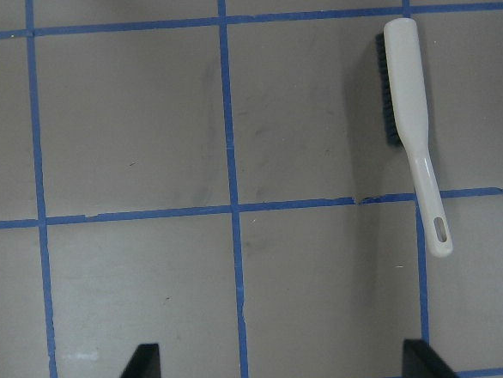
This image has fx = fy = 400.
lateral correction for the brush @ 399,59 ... right
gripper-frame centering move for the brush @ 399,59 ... 16.0 cm to the right and 19.9 cm up
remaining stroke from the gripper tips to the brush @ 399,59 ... 31.7 cm
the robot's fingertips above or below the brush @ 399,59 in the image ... below
